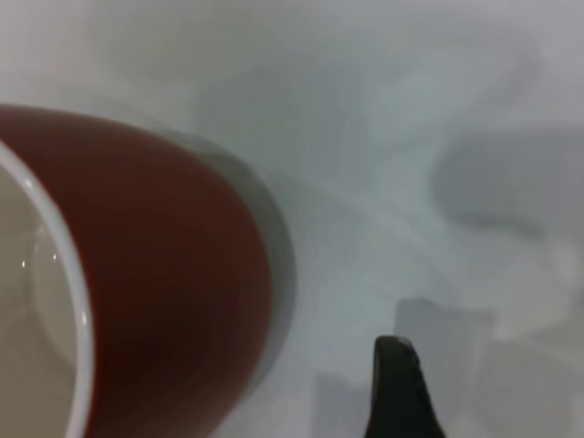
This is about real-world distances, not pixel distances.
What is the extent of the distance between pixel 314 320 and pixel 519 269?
0.180 ft

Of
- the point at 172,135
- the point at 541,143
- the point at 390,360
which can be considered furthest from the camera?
the point at 172,135

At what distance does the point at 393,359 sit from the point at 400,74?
77mm

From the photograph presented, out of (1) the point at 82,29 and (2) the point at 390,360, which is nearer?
(2) the point at 390,360

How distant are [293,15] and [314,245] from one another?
6.4cm

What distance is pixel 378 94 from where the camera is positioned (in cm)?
14.9

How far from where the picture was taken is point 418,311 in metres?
0.147

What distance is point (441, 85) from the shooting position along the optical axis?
145 millimetres

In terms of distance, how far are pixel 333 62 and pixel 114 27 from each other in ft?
0.220

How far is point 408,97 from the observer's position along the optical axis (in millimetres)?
147

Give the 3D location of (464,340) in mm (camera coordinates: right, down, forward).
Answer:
(46, 30, 144)

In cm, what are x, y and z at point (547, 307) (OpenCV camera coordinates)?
(6.5, 2.1, 14.0)

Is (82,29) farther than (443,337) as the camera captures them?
Yes

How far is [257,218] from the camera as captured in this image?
0.512 feet

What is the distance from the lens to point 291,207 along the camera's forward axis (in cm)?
15.5

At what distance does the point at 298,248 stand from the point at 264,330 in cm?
2.5

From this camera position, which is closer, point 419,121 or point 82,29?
point 419,121

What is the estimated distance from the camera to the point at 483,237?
0.470 ft

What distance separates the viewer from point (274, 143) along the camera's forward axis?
0.156m

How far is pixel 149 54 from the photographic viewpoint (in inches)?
6.46

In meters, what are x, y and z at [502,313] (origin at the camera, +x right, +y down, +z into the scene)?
(0.055, 0.023, 0.142)

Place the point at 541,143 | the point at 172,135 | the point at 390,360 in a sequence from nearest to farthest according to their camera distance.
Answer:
the point at 390,360 < the point at 541,143 < the point at 172,135

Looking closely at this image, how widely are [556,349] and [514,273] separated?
0.021m
